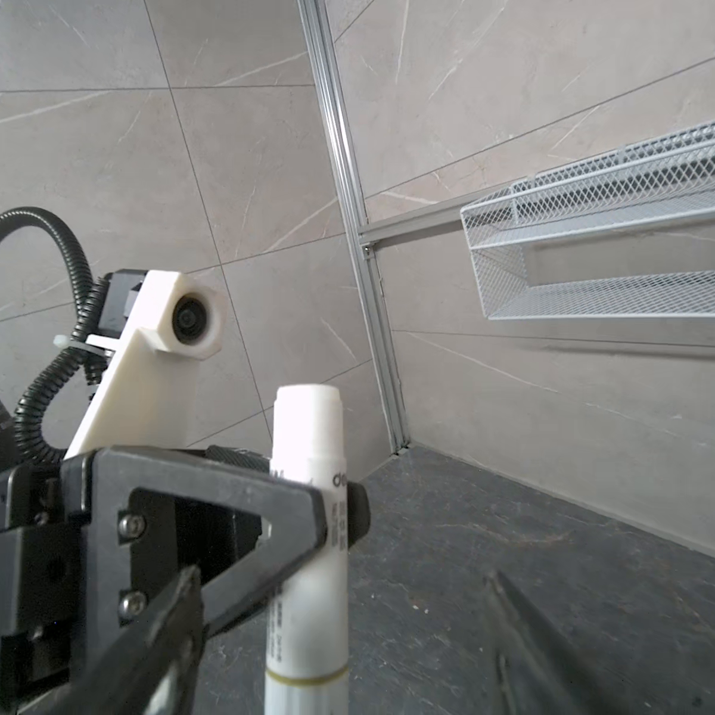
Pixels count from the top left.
Is the gap between the fingertips and the white cylindrical glue stick near (305, 656) smaller than 1.5 centimetres?
A. No
B. Yes
Answer: A
